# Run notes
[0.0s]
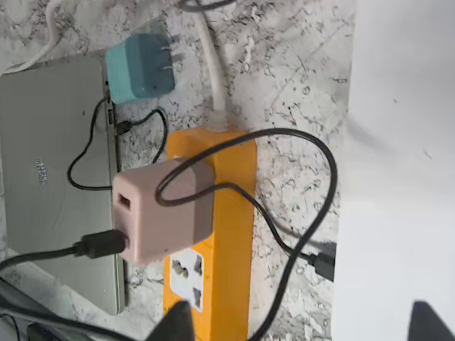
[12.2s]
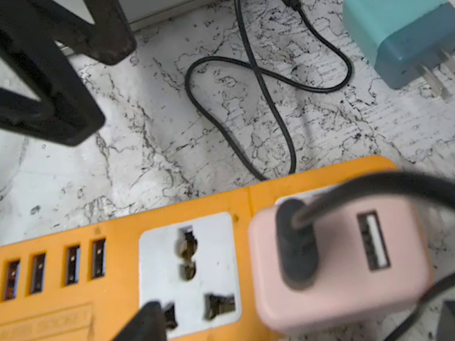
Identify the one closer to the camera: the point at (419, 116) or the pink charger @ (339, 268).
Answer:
The pink charger @ (339, 268)
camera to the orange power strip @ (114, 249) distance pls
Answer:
Approx. 16.1 centimeters
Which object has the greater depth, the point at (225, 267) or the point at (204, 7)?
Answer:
The point at (204, 7)
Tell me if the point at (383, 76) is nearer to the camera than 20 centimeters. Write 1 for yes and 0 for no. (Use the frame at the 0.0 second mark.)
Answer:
1
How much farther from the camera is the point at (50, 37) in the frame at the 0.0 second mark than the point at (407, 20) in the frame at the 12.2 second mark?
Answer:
28.2 centimeters
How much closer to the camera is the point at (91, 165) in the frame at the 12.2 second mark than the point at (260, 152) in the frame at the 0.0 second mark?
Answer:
3.5 centimeters
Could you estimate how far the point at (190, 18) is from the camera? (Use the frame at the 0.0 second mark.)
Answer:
Approx. 28.0 centimeters
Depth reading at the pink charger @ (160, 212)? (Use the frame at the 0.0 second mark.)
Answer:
Approx. 21.5 centimeters
